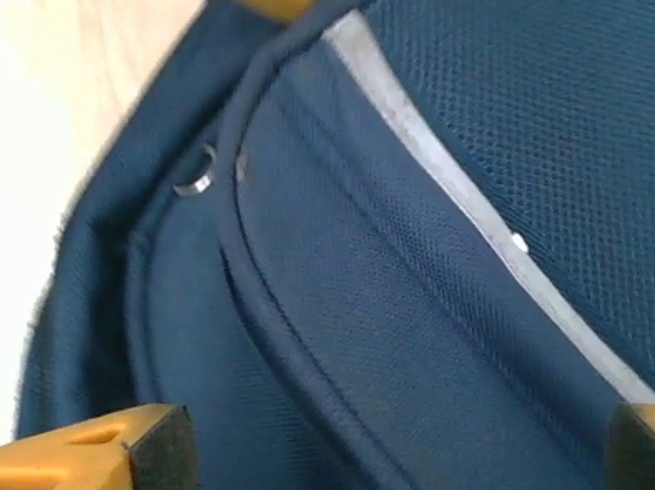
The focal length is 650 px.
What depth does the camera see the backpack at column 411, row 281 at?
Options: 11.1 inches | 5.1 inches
5.1 inches
